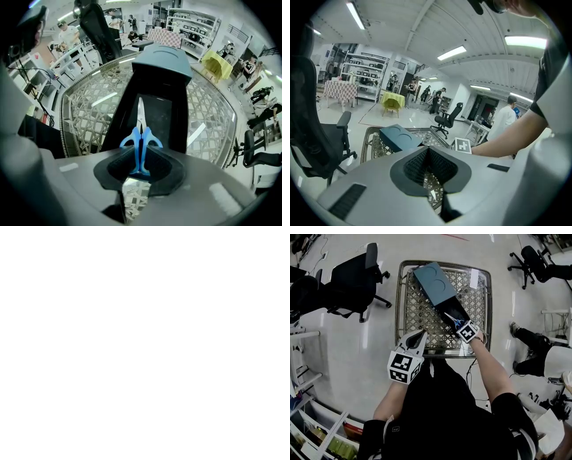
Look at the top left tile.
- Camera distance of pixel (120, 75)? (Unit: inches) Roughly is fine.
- 9 in
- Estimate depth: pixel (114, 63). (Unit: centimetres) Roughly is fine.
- 27 cm
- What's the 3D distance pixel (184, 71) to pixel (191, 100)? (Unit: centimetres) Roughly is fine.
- 11 cm
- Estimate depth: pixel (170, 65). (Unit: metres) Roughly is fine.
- 0.14 m
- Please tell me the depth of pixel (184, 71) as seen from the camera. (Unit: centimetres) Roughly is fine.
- 13 cm
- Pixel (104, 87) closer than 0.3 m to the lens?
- yes
